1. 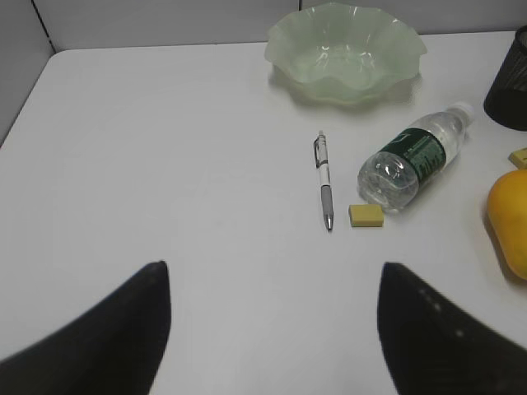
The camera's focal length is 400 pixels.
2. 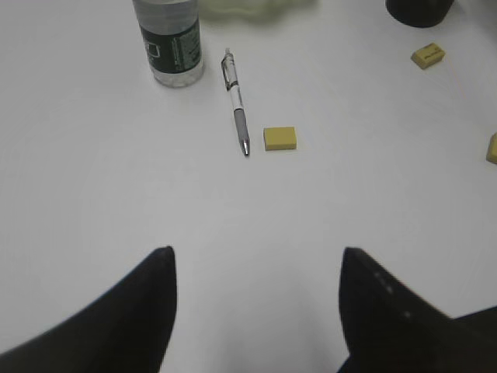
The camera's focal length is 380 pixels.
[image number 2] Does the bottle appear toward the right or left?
left
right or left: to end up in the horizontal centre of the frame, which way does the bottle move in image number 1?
left
